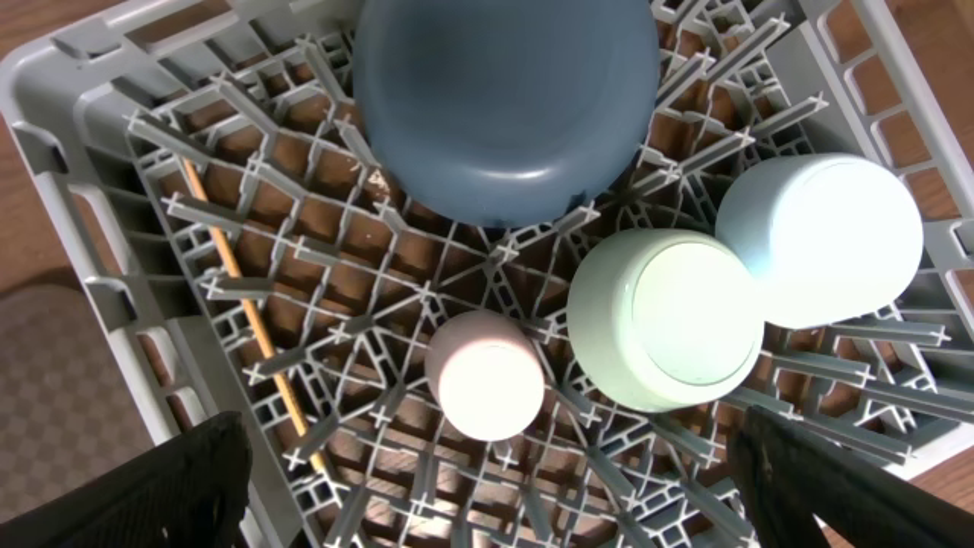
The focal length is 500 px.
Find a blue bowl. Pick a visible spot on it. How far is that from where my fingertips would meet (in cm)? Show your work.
Where the fingertips would meet: pixel (481, 453), depth ≈ 9.5 cm
Blue bowl: pixel (506, 84), depth ≈ 28.0 cm
Ahead = object depth - fingertip depth = 28.0 - 9.5 = 18.5 cm
Right of the fingertips ≈ 1.4 cm
Down from the fingertips ≈ -14.1 cm
Total distance = √(ahead² + right² + down²) = √(18.5² + 1.4² + (-14.1)²) = 23.3 cm
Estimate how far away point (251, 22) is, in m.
0.324
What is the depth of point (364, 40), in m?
0.291
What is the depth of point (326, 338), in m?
0.353
